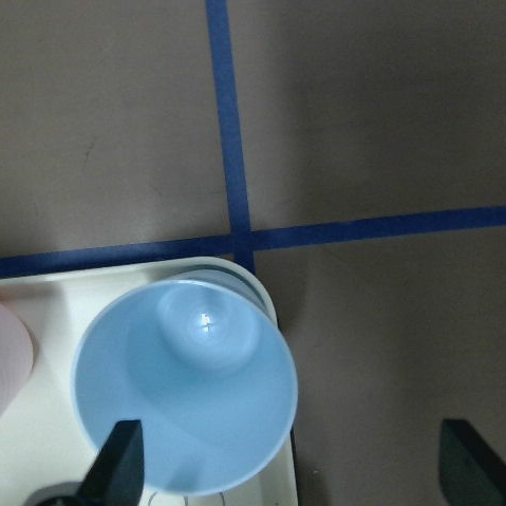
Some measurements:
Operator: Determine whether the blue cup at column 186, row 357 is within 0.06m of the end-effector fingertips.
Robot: No
